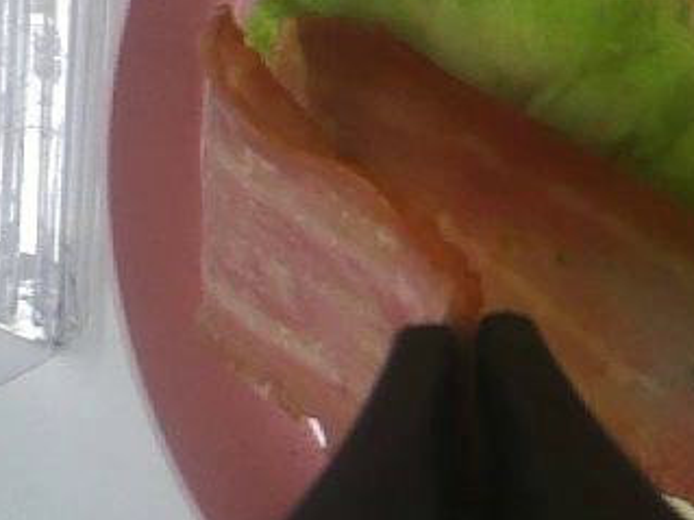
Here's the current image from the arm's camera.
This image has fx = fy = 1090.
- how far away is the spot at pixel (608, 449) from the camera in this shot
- 9.0 cm
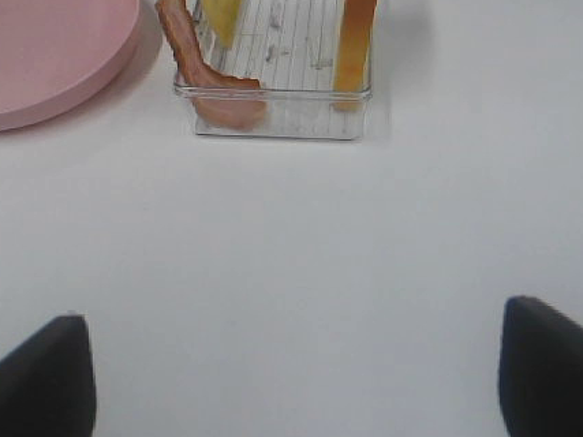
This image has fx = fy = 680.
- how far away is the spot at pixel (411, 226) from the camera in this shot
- 42.9 cm
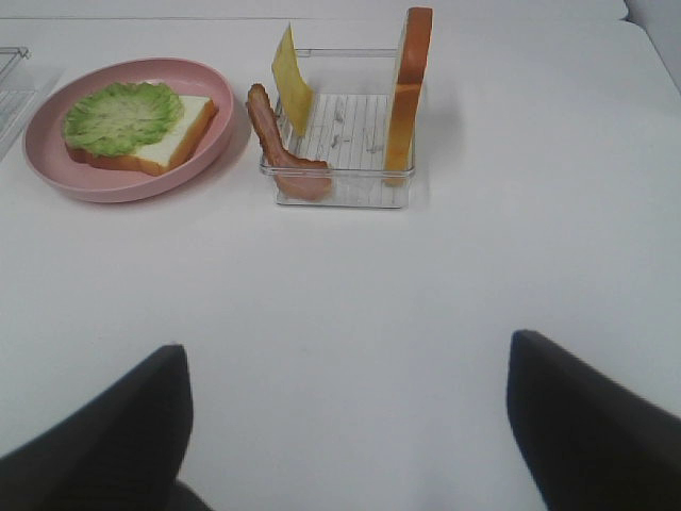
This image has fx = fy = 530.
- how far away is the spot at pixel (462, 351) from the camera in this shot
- 38.2 cm
